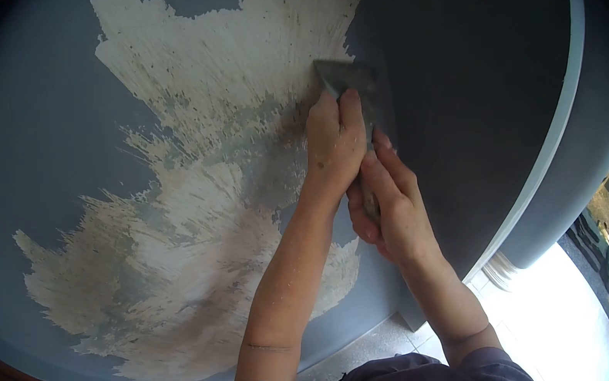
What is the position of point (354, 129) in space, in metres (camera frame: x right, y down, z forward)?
(0.042, -0.053, 0.195)

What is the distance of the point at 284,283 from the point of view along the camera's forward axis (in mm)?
228

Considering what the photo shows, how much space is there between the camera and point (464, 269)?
1.29 meters

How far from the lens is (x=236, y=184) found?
0.26 metres

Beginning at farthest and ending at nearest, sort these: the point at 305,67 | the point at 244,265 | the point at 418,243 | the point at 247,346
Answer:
the point at 244,265, the point at 247,346, the point at 305,67, the point at 418,243

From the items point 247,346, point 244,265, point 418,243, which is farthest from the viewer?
point 244,265

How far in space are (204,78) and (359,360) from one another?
1.70m

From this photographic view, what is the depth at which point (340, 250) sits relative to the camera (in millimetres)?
465

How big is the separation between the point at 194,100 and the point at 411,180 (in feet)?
0.67

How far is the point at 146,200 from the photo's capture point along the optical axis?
211mm

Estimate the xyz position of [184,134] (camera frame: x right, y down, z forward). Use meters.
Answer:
(-0.113, -0.055, 0.199)

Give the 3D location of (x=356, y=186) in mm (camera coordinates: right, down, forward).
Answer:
(48, -4, 214)

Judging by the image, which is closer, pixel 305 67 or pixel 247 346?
pixel 305 67

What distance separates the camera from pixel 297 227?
0.22 m

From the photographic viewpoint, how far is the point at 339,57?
0.22m

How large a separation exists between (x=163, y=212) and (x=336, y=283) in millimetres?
451

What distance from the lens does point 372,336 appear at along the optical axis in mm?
1322

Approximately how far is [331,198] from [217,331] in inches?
17.13

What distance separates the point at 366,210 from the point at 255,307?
0.544 feet

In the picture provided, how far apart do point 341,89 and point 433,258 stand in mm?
183

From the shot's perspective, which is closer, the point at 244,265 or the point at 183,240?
the point at 183,240

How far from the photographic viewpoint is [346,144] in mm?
193
